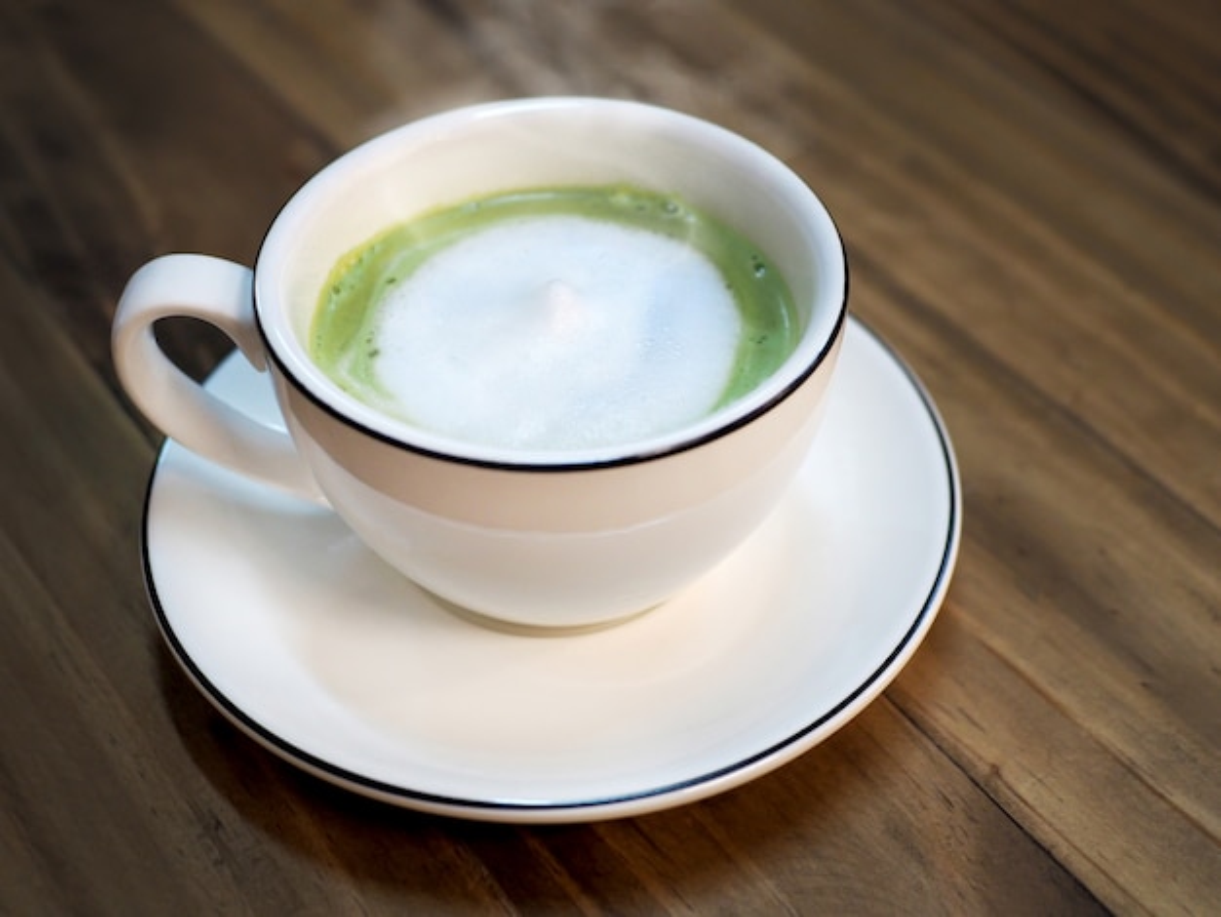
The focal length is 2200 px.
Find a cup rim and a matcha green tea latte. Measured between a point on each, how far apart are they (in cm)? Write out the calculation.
Cup rim: pixel (541, 459), depth ≈ 34.4 cm
Matcha green tea latte: pixel (552, 318), depth ≈ 38.1 cm
Offset in the image plane ≈ 2.4 cm
Depth offset = 38.1 - 34.4 = 3.7 cm
Total distance = √(offset in the image plane² + depth offset²) = √(2.4² + 3.7²) = 4.4 cm
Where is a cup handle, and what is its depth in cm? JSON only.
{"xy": [186, 395], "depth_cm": 39.6}
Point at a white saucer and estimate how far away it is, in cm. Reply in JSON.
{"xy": [566, 691], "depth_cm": 37.9}
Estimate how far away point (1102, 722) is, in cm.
38.6
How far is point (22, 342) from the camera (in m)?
0.461
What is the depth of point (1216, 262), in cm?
48.7
